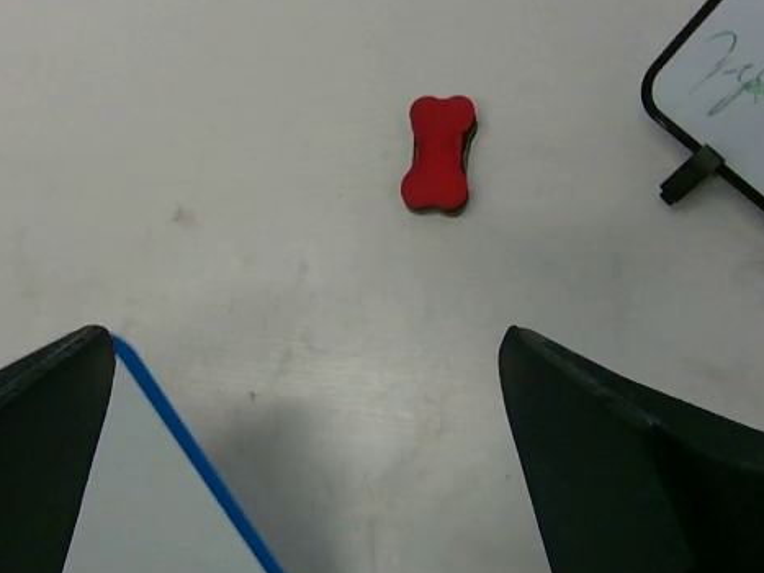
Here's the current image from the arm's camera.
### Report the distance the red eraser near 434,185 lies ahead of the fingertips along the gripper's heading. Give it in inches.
~7.5 inches

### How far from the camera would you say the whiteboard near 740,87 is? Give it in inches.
~12.5 inches

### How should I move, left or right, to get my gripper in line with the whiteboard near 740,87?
right

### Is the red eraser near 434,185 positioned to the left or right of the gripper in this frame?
right

